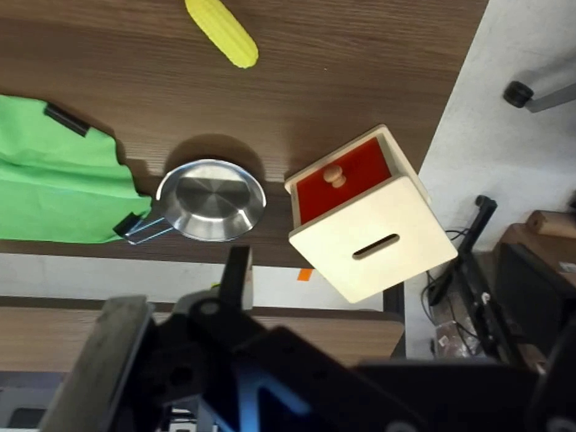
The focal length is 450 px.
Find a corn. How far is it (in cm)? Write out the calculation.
Pixel: (221, 28)
Edges: (207, 37), (233, 15)
Size in the image = sqrt((233 - 207)^2 + (37 - 15)^2) = 34 px
Actual size ≈ 3.2 cm
Distance from the camera = focal length * actual size / size in the image = 450 * 3.2 / 34 = 42.4 cm
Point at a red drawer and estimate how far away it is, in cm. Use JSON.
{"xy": [352, 182], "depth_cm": 48.9}
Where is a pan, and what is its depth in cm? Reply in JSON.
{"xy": [213, 201], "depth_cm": 60.3}
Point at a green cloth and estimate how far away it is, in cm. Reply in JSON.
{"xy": [23, 173], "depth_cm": 55.4}
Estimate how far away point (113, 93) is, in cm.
50.2
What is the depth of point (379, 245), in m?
0.503
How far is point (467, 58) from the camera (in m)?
1.184
